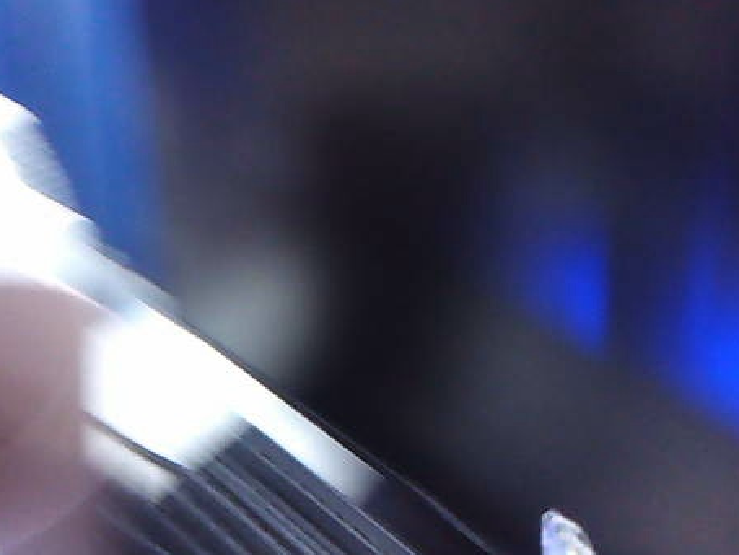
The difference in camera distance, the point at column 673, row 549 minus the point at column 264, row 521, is -8 inches.
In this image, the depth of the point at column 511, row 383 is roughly 15 inches.
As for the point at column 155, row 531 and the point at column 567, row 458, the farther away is the point at column 155, row 531.
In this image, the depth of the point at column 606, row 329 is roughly 13 inches.
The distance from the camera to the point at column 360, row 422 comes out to 19 inches.
